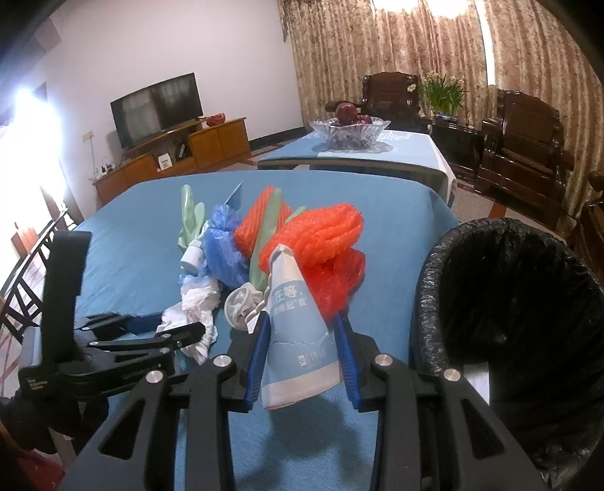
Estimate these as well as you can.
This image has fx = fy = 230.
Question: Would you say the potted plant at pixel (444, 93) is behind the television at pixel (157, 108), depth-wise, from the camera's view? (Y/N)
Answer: N.

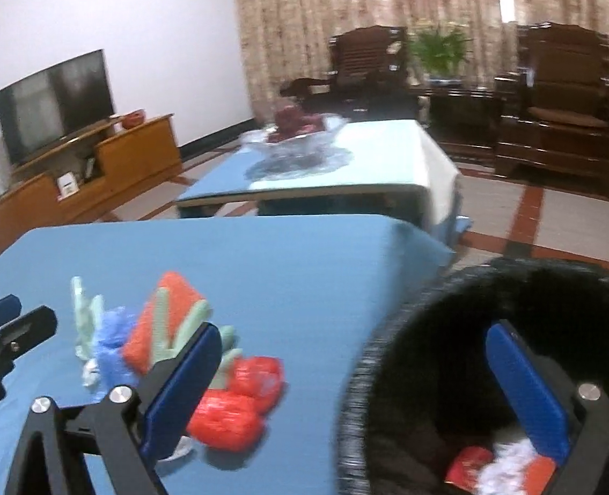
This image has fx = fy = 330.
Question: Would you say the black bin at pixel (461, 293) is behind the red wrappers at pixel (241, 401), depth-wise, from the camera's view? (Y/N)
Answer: Y.

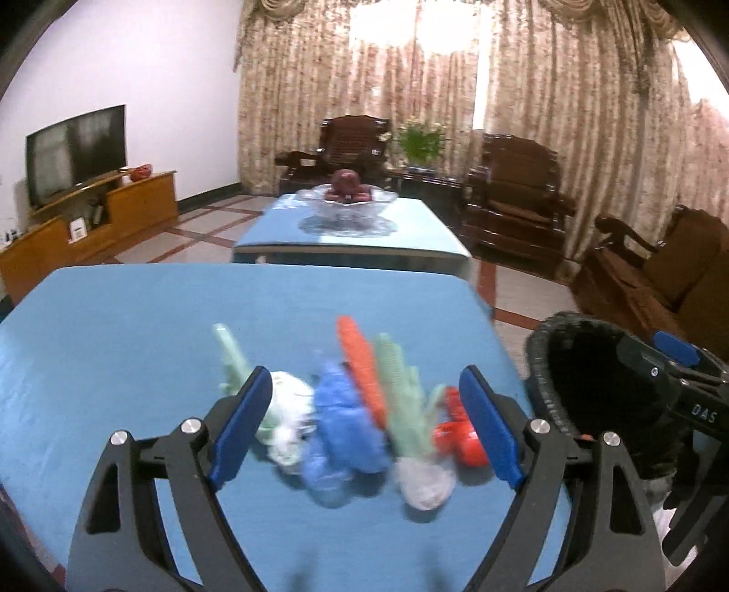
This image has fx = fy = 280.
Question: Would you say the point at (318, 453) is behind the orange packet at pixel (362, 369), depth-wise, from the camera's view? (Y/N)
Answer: N.

